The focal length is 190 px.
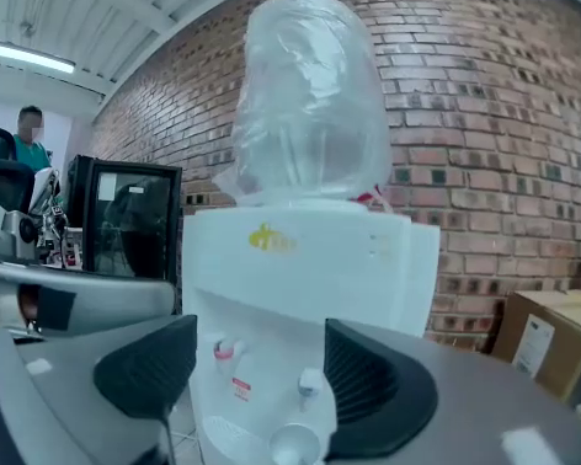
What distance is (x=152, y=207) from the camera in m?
0.587

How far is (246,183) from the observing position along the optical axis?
27.8cm

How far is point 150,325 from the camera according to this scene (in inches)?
2.41

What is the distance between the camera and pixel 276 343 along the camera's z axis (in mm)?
214

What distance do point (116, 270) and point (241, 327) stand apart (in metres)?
0.668

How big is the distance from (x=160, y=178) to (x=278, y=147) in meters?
0.609

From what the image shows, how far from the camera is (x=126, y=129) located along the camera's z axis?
3.567 feet

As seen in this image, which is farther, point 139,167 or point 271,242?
point 139,167

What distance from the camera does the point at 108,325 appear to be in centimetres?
5.9

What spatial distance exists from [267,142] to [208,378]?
0.374 meters

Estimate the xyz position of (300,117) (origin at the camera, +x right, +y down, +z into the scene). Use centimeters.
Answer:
(1.6, -14.3, 21.3)

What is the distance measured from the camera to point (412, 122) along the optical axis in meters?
0.468

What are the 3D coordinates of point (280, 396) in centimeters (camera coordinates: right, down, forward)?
(-0.7, 23.3, 21.4)

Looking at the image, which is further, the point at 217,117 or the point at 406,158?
the point at 217,117

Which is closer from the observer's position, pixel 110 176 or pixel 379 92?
pixel 379 92

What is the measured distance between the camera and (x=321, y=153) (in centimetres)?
22.4

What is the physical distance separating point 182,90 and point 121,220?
84.2 centimetres
